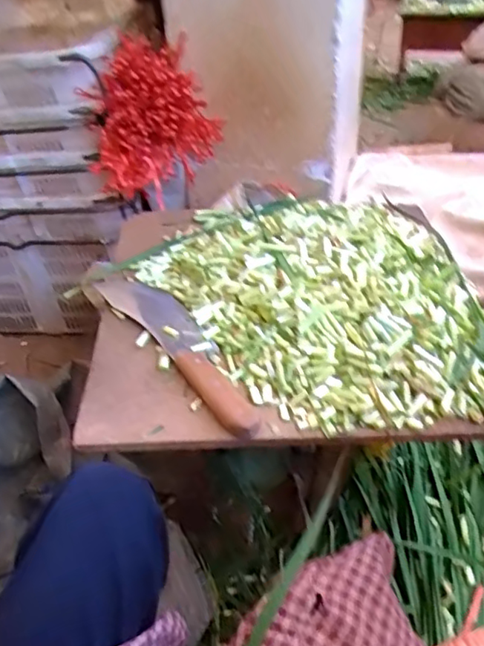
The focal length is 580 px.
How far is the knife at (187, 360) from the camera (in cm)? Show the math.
Opposite edges: (116, 277), (259, 427)
Real size across the view ≈ 24.1 cm
Apparent size = sqrt((259 - 116)^2 + (427 - 277)^2) = 207 px
Depth = focal length * real size / apparent size = 580 * 24.1 / 207 = 67.5 cm
